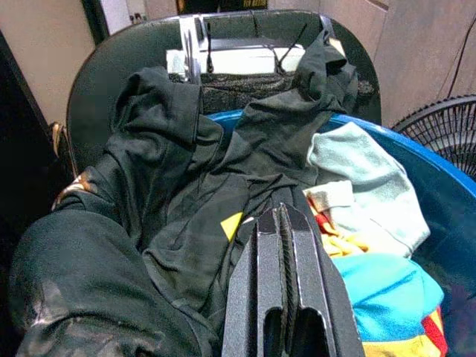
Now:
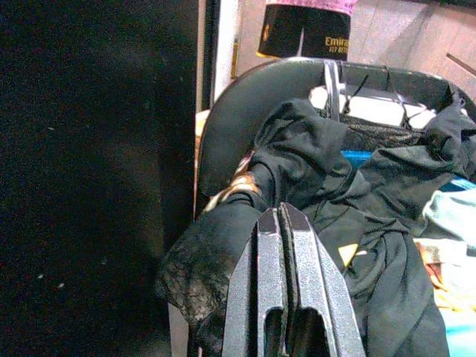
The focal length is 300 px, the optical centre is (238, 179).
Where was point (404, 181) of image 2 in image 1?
[284, 131]
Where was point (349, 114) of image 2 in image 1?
[213, 72]
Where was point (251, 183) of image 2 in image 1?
[83, 181]
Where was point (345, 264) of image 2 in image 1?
[229, 237]
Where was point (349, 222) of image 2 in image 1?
[230, 190]
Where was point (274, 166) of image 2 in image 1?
[122, 152]
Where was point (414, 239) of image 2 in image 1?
[304, 190]
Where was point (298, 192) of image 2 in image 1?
[165, 173]
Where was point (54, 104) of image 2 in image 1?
out of view
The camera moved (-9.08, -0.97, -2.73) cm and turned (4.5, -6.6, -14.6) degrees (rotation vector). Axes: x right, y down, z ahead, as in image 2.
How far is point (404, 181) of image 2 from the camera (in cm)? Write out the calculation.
Match in image 1: (284, 131)
Lens distortion: small
With the camera's turn undone = (284, 131) rotated by (-4.5, 6.6, 14.6) degrees = (327, 172)
Disparity in x = 327 - 404 = -77 px
Pixels from centre = 327 - 238 = 89 px
Depth = (focal length * move right - pixels from centre * move ahead) / disparity = (300 * (-9.08) - 89 * (-2.73)) / (-77) = (-2724 - (-242.97)) / (-77) = -2481.03 / (-77) = 32.2 cm
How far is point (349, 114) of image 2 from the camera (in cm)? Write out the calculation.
Match in image 1: (213, 72)
Lens distortion: small
With the camera's turn undone = (213, 72) rotated by (-4.5, 6.6, 14.6) degrees = (272, 99)
Disparity in x = 272 - 349 = -77 px
Pixels from centre = 272 - 238 = 34 px
Depth = (focal length * move right - pixels from centre * move ahead) / disparity = (300 * (-9.08) - 34 * (-2.73)) / (-77) = (-2724 - (-92.82)) / (-77) = -2631.18 / (-77) = 34.2 cm
